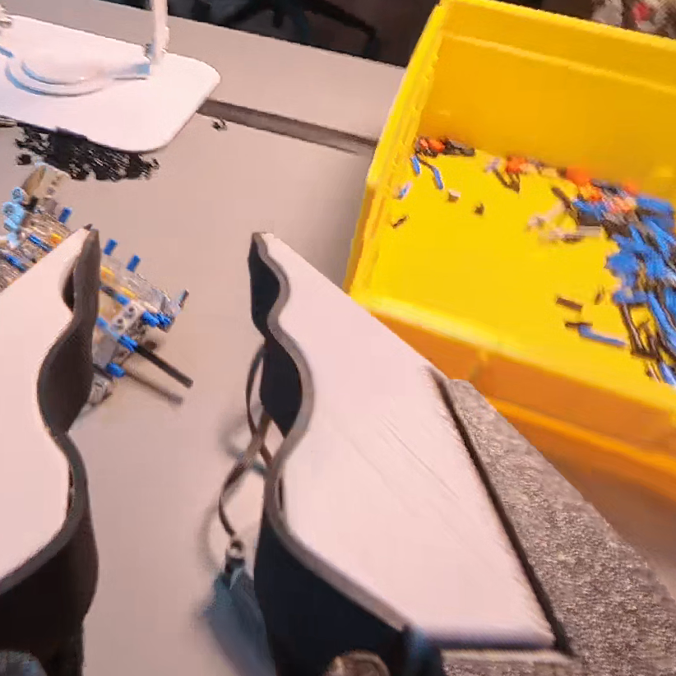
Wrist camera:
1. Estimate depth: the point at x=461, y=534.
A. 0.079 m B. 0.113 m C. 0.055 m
A.
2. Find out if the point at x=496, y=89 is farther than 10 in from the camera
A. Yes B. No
A.
